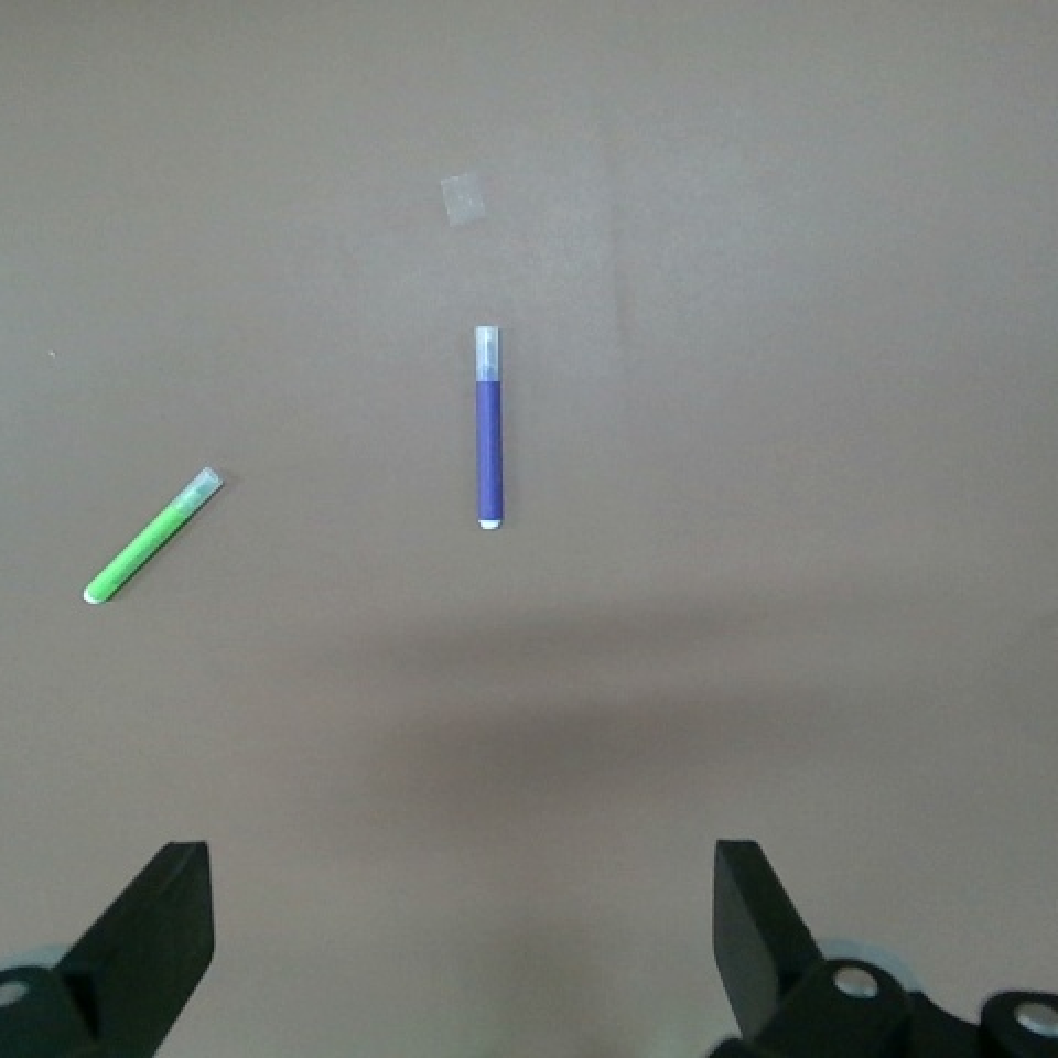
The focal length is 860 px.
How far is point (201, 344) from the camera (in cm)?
57.6
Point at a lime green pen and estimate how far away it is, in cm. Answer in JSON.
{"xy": [170, 519], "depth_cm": 58.8}
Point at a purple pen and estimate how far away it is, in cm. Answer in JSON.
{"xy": [490, 336], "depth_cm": 55.7}
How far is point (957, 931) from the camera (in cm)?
59.0
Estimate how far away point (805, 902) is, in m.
0.596
